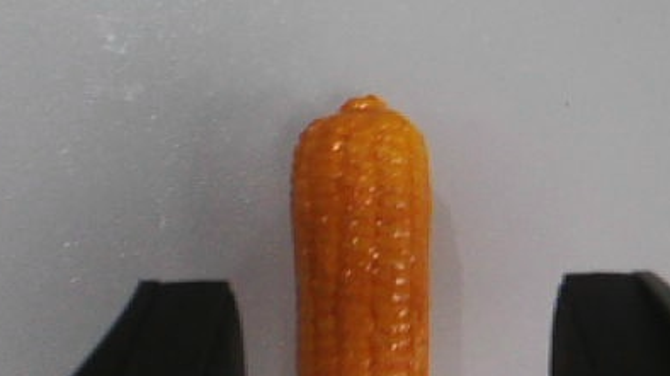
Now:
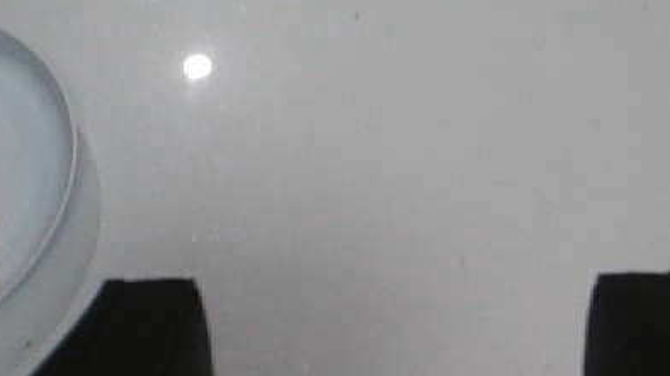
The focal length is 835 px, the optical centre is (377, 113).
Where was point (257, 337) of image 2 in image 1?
out of view
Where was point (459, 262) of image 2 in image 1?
hidden
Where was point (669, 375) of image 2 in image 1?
on the gripper
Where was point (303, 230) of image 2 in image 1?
hidden
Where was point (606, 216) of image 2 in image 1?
[583, 243]
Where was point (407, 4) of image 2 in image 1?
out of view
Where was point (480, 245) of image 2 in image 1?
hidden
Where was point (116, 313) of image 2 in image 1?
on the gripper
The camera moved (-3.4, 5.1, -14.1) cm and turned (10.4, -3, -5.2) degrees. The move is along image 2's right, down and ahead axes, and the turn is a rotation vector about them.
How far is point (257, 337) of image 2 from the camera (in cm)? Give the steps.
In image 1: out of view, so can't triangulate
Depth ≈ 37.9 cm
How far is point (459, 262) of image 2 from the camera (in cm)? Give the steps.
In image 1: hidden, so can't triangulate
Depth ≈ 39.8 cm
